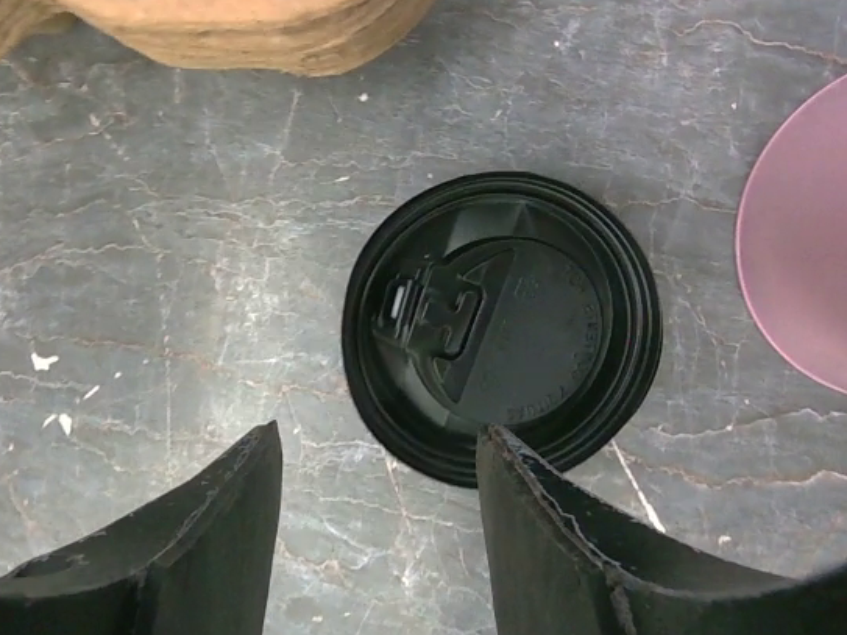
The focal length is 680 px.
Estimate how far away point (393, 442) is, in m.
0.21
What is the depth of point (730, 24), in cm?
20.5
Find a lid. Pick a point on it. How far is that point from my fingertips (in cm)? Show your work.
Where the fingertips would meet: at (377, 438), depth ≈ 15.0 cm
Lid: at (501, 312), depth ≈ 21.2 cm
Ahead = object depth − fingertip depth = 21.2 − 15.0 = 6.2 cm
Right of the fingertips ≈ 3.8 cm
Down from the fingertips ≈ -3.2 cm
Total distance = √(ahead² + right² + down²) = √(6.2² + 3.8² + (-3.2)²) = 7.9 cm
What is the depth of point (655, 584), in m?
0.06
